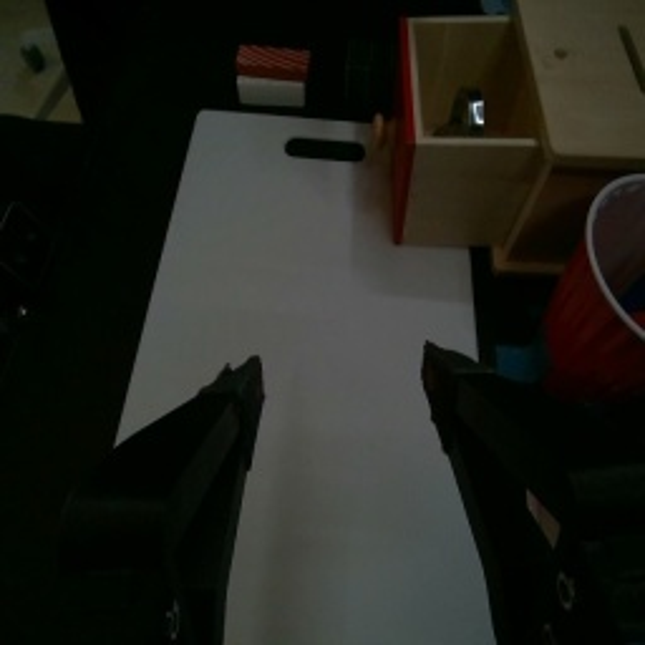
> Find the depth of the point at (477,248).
I'd estimate 35.8 centimetres.
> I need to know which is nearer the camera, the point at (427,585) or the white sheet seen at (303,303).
The point at (427,585) is in front.
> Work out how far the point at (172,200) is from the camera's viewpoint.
Roughly 37.8 centimetres from the viewpoint.
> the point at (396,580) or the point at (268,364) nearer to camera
That's the point at (396,580).
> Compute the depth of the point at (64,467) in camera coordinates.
Estimated at 27.6 centimetres.
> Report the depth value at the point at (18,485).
The point at (18,485) sits about 27.1 centimetres away.
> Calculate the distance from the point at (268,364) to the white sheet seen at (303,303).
About 5.0 centimetres, straight-line.
